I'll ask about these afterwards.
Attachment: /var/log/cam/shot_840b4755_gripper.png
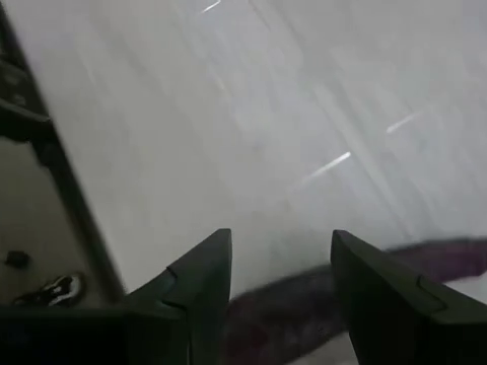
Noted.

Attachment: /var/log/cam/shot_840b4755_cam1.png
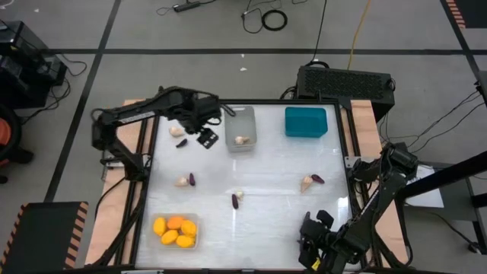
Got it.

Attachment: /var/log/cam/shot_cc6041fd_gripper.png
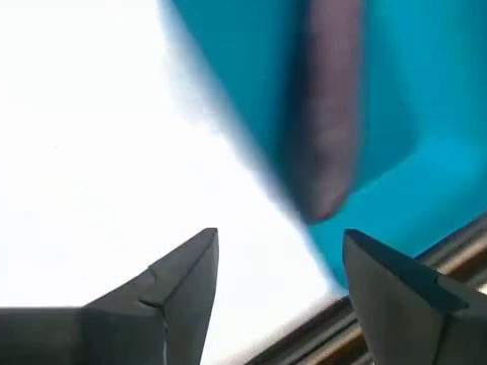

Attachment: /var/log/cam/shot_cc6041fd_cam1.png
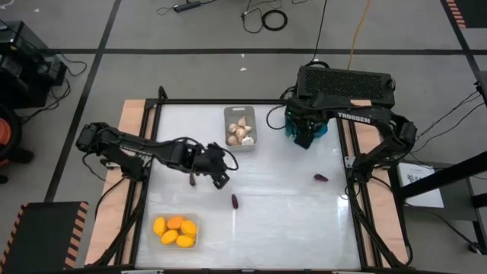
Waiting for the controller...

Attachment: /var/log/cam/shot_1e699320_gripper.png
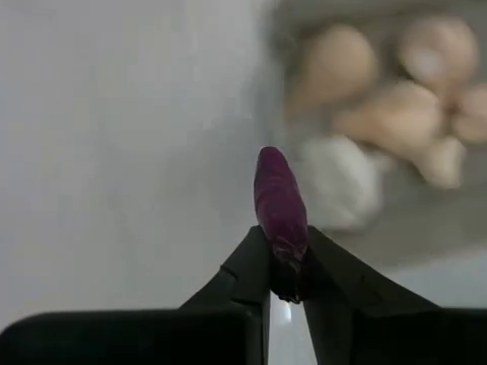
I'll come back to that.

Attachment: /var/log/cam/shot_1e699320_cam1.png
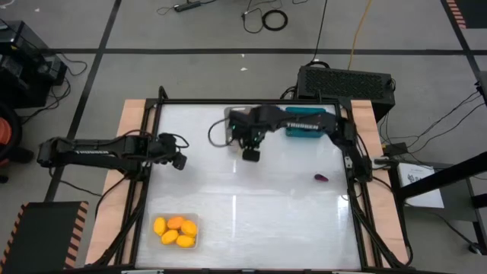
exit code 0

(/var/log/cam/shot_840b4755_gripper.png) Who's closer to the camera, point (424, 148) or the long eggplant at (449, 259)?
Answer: The long eggplant at (449, 259) is closest.
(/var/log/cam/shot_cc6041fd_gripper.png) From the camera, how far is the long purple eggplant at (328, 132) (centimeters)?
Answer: Looks like 17.9 cm.
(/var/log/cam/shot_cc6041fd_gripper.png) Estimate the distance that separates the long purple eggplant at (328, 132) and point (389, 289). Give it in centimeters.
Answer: 11.5 cm
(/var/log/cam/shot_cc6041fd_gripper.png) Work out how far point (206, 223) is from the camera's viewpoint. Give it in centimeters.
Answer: Looks like 21.9 cm.
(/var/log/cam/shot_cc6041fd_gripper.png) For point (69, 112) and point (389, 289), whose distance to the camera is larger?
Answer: Point (69, 112) is further.
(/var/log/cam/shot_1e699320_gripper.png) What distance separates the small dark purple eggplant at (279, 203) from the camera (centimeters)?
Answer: Somewhere near 10.4 cm.
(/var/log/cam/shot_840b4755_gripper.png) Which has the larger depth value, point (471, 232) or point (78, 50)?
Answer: Point (78, 50) is further away.
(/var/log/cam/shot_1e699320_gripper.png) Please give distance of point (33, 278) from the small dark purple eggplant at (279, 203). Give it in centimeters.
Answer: I get 20.6 cm.
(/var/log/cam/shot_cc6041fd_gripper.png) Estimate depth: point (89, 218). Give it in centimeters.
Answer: Point (89, 218) sits about 19.8 cm away.
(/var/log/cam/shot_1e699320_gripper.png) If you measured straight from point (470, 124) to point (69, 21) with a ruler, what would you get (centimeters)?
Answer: Best guess: 25.4 cm.
